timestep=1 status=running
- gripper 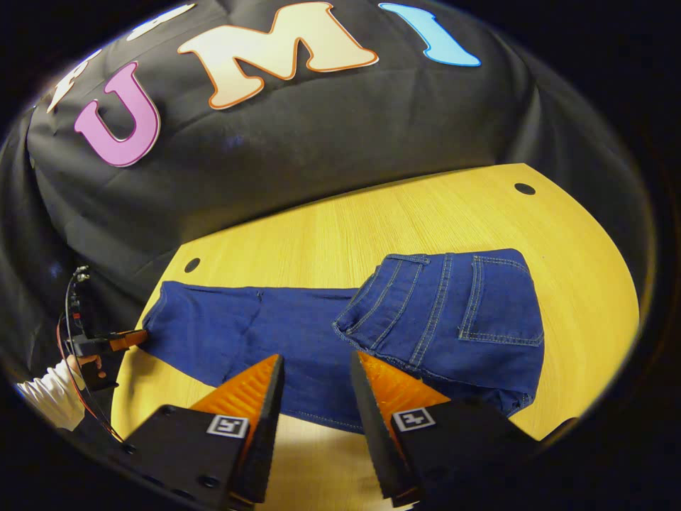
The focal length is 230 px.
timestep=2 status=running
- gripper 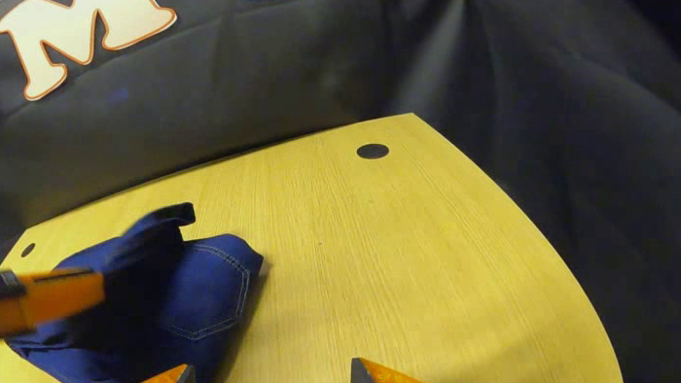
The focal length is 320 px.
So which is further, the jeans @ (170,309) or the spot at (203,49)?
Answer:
spot at (203,49)
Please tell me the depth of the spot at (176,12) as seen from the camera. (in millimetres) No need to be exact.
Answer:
430
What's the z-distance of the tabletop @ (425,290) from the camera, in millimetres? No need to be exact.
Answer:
291
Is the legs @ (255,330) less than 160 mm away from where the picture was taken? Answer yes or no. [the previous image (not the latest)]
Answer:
No
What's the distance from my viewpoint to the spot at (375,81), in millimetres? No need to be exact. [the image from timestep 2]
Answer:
626
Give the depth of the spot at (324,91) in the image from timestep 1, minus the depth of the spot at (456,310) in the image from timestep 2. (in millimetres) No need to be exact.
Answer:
80
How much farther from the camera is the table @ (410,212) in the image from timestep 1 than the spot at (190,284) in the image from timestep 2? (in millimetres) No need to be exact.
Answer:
160
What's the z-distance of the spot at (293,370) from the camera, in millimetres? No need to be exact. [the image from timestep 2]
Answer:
233
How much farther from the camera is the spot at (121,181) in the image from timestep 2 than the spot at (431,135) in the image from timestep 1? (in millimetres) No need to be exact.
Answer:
158
